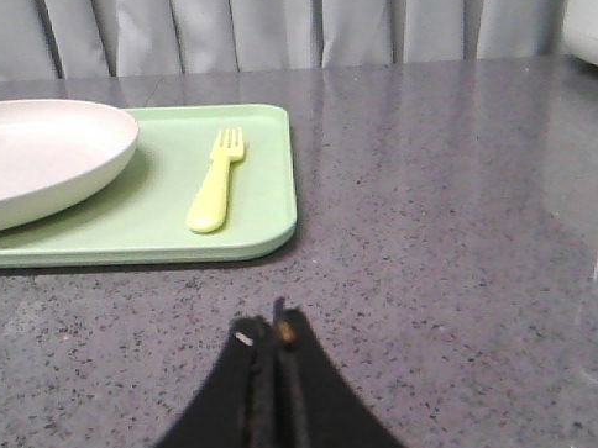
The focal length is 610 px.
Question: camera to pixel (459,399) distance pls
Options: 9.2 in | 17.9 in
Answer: 9.2 in

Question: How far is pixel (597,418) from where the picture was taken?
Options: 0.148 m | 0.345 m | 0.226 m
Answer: 0.226 m

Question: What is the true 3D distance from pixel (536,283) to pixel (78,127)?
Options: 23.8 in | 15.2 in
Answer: 15.2 in

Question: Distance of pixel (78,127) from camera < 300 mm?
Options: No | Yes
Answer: No

